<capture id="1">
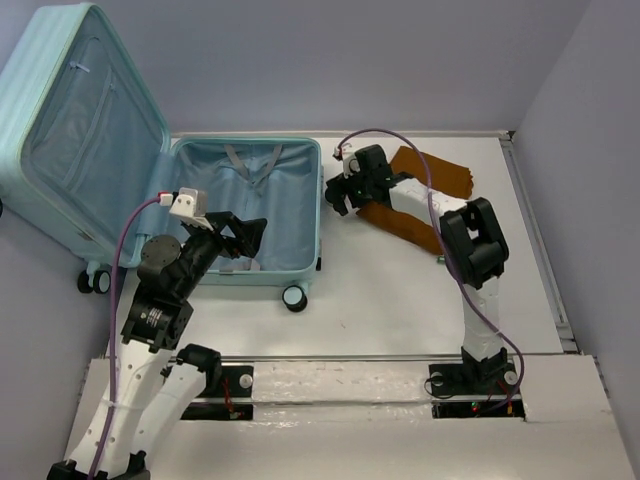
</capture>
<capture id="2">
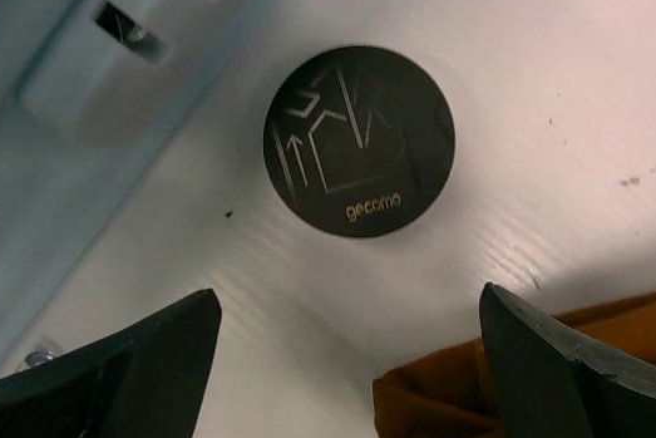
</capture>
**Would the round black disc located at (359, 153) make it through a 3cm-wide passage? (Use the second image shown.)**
no

